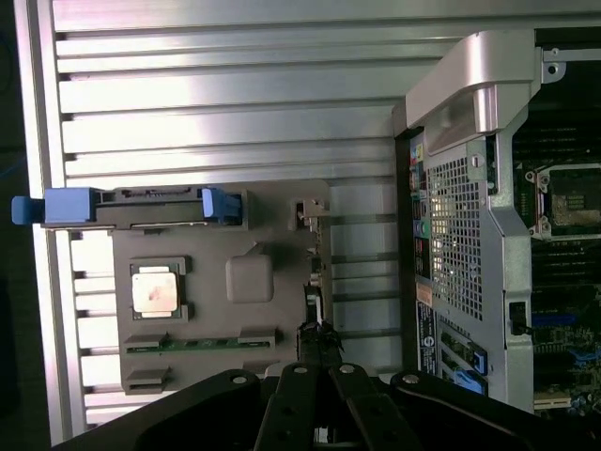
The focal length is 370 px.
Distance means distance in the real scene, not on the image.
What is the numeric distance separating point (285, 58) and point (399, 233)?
0.210m

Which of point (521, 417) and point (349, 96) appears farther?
point (349, 96)

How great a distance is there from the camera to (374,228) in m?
0.379

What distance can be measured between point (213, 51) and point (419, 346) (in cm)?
36.2

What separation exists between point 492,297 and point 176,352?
27.5cm

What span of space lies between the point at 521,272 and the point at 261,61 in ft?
0.990

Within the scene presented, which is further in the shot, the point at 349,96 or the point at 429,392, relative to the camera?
the point at 349,96

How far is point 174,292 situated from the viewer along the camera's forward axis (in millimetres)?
354

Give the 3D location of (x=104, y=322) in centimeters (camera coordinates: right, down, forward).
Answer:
(-20.0, 9.5, 37.6)

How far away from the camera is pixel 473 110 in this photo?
22.9 centimetres

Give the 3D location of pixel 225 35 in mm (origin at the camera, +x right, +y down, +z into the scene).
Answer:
(-75, -196, 370)

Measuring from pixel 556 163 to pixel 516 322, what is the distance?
230mm

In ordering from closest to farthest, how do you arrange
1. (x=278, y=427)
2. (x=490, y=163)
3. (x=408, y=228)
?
1. (x=278, y=427)
2. (x=490, y=163)
3. (x=408, y=228)

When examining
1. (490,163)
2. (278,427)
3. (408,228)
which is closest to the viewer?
(278,427)

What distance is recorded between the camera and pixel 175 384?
0.371 m

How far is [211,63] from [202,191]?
21.8 centimetres

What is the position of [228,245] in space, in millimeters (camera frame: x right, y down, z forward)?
(-71, 16, 369)

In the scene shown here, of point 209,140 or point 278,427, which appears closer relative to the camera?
point 278,427

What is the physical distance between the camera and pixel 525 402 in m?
0.218

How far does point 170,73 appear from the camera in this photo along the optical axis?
37.1 cm

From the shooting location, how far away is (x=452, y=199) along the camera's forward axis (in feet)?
0.913

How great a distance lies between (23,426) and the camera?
1.284 meters

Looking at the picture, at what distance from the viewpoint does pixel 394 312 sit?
382 mm
